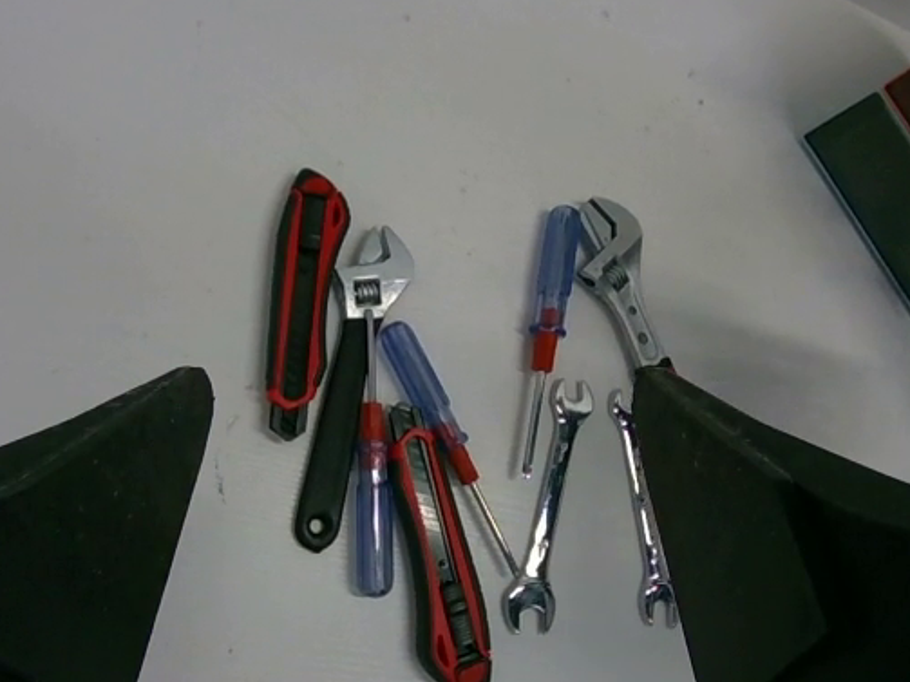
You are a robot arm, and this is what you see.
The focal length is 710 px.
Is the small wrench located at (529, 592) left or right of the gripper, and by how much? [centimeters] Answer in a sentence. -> Compared with the fingertips, the small wrench located at (529, 592) sits off to the side by 5.3 centimeters to the right.
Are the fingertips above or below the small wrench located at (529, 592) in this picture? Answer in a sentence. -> In the picture, the fingertips are above the small wrench located at (529, 592).
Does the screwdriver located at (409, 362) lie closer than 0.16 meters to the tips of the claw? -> No.
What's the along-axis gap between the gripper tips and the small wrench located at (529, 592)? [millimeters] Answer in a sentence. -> To be level with the small wrench located at (529, 592), the gripper must still advance 47 millimeters.
